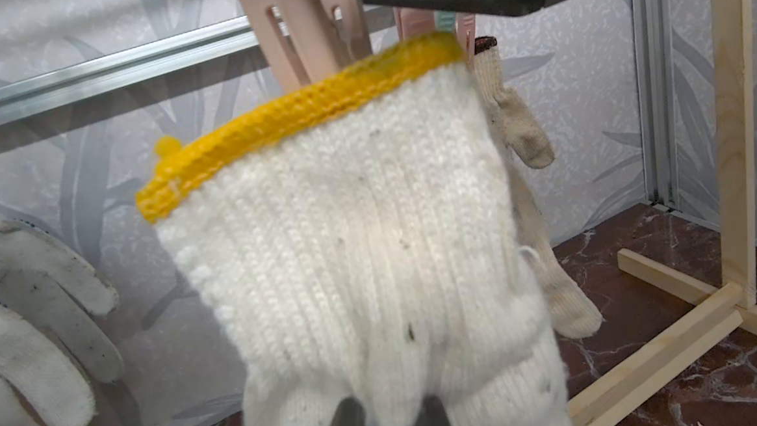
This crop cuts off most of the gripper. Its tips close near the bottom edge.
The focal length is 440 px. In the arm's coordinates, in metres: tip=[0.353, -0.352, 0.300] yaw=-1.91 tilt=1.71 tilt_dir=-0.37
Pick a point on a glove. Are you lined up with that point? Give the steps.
Glove: at (362, 256)
Spot straight below the gripper: (391, 419)
Gap right in the image ≈ 0.002 m
Gap up in the image ≈ 0.009 m
Image right, in the arm's axes = (cos(yaw), sin(yaw)) = (cos(-1.91), sin(-1.91)) = (-0.333, -0.943)
Image up, in the arm's axes = (-sin(yaw), cos(yaw)) = (0.943, -0.333)
Move = gap right × image right + gap up × image up = 0.002 × (-0.333, -0.943) + 0.009 × (0.943, -0.333) = (0.008, -0.005) m
Goal = tip + move = (0.353, -0.352) + (0.008, -0.005) = (0.361, -0.357) m
Distance to move = √(0.008² + (-0.005)²) = 0.009 m
Lined up (within 0.02 m)? 0.009 < 0.02, so yes
